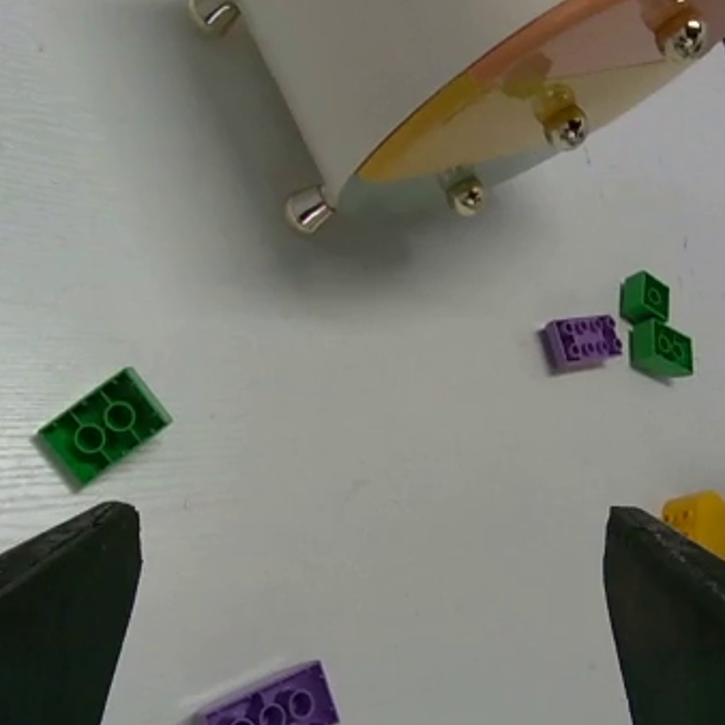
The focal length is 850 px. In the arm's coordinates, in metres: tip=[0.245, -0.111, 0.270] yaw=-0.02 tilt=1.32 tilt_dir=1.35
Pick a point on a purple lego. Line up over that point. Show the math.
Purple lego: at (282, 711)
Where the gripper would land: (7, 649)
Gap right in the picture: about 0.117 m
Gap up in the picture: about -0.021 m
Picture right, in the arm's axes = (cos(yaw), sin(yaw)) = (cos(-0.02), sin(-0.02)) = (1.000, -0.020)
Picture up, in the arm's axes = (-sin(yaw), cos(yaw)) = (0.020, 1.000)
Move = gap right * picture right + gap up * picture up = 0.117 * (1.000, -0.020) + (-0.021) * (0.020, 1.000) = (0.117, -0.023) m
Goal = tip + move = (0.245, -0.111) + (0.117, -0.023) = (0.362, -0.134) m
Length of the move = sqrt(0.117^2 + (-0.023)^2) = 0.119 m
Lined up before moving (within 0.02 m)? 0.119 >= 0.02, so no
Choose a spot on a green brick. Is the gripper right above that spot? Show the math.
Green brick: at (121, 415)
Where the gripper would land: (7, 649)
Gap right in the picture: about 0.027 m
Gap up in the picture: about 0.104 m
Picture right, in the arm's axes = (cos(yaw), sin(yaw)) = (cos(-0.02), sin(-0.02)) = (1.000, -0.020)
Picture up, in the arm's axes = (-sin(yaw), cos(yaw)) = (0.020, 1.000)
Move = gap right * picture right + gap up * picture up = 0.027 * (1.000, -0.020) + 0.104 * (0.020, 1.000) = (0.029, 0.103) m
Goal = tip + move = (0.245, -0.111) + (0.029, 0.103) = (0.274, -0.008) m
Length of the move = sqrt(0.029^2 + 0.103^2) = 0.107 m
Lined up (within 0.02 m)? 0.107 >= 0.02, so no
